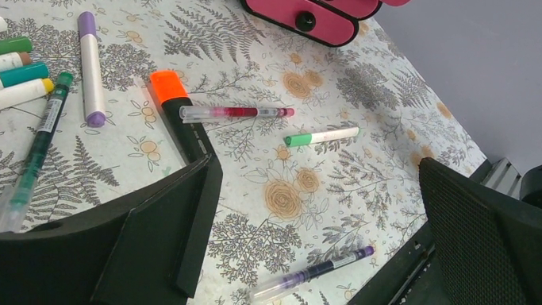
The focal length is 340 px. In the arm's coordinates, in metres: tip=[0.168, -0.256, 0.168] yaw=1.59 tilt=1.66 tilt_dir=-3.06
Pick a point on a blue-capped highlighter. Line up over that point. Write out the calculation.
Blue-capped highlighter: pixel (0, 80)
Going straight down, the gripper lands at: (192, 277)
Error right in the picture ~ -0.168 m
Error up in the picture ~ 0.092 m
Picture right, in the arm's axes = (cos(yaw), sin(yaw)) = (cos(1.59), sin(1.59)) = (-0.019, 1.000)
Picture up, in the arm's axes = (-sin(yaw), cos(yaw)) = (-1.000, -0.019)
Move = error right * picture right + error up * picture up = -0.168 * (-0.019, 1.000) + 0.092 * (-1.000, -0.019) = (-0.089, -0.170) m
New position = tip + move = (0.168, -0.256) + (-0.089, -0.170) = (0.079, -0.426) m
Length of the move = sqrt((-0.089)**2 + (-0.170)**2) = 0.192 m
Lined up to begin with (within 0.02 m)? 0.192 >= 0.02, so no
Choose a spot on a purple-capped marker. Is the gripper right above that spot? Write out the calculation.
Purple-capped marker: pixel (93, 92)
Going straight down, the gripper lands at: (192, 277)
Error right in the picture ~ -0.118 m
Error up in the picture ~ 0.112 m
Picture right, in the arm's axes = (cos(yaw), sin(yaw)) = (cos(1.59), sin(1.59)) = (-0.019, 1.000)
Picture up, in the arm's axes = (-sin(yaw), cos(yaw)) = (-1.000, -0.019)
Move = error right * picture right + error up * picture up = -0.118 * (-0.019, 1.000) + 0.112 * (-1.000, -0.019) = (-0.110, -0.120) m
New position = tip + move = (0.168, -0.256) + (-0.110, -0.120) = (0.058, -0.376) m
Length of the move = sqrt((-0.110)**2 + (-0.120)**2) = 0.163 m
Lined up (within 0.02 m)? 0.163 >= 0.02, so no
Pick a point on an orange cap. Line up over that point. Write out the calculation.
Orange cap: pixel (166, 82)
Going straight down, the gripper lands at: (192, 277)
Error right in the picture ~ -0.074 m
Error up in the picture ~ 0.152 m
Picture right, in the arm's axes = (cos(yaw), sin(yaw)) = (cos(1.59), sin(1.59)) = (-0.019, 1.000)
Picture up, in the arm's axes = (-sin(yaw), cos(yaw)) = (-1.000, -0.019)
Move = error right * picture right + error up * picture up = -0.074 * (-0.019, 1.000) + 0.152 * (-1.000, -0.019) = (-0.151, -0.077) m
New position = tip + move = (0.168, -0.256) + (-0.151, -0.077) = (0.017, -0.333) m
Length of the move = sqrt((-0.151)**2 + (-0.077)**2) = 0.169 m
Lined up to begin with (within 0.02 m)? 0.169 >= 0.02, so no
